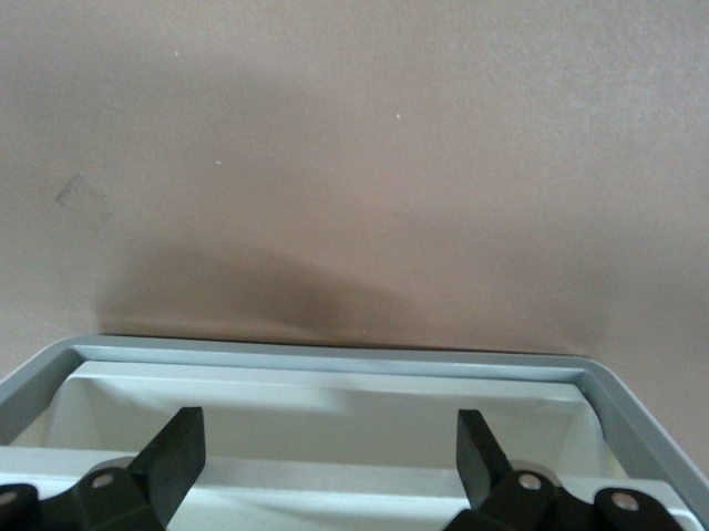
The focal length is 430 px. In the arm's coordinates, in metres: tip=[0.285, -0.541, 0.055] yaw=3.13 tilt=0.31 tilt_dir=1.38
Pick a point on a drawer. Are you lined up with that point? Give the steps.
Drawer: pixel (332, 388)
Spot straight below the gripper: (331, 432)
Gap right in the image: about -0.004 m
Gap up in the image: about -0.010 m, ignoring height (the point only appears above the landing spot because of the viewpoint)
Image right, in the arm's axes = (cos(yaw), sin(yaw)) = (cos(3.13), sin(3.13)) = (-1.000, 0.012)
Image up, in the arm's axes = (-sin(yaw), cos(yaw)) = (-0.012, -1.000)
Move = gap right * image right + gap up * image up = -0.004 * (-1.000, 0.012) + (-0.010) * (-0.012, -1.000) = (0.004, 0.010) m
Target = tip + move = (0.285, -0.541) + (0.004, 0.010) = (0.289, -0.531) m
Length of the move = sqrt(0.004^2 + 0.010^2) = 0.011 m
Lined up (within 0.02 m)? 0.011 < 0.02, so yes
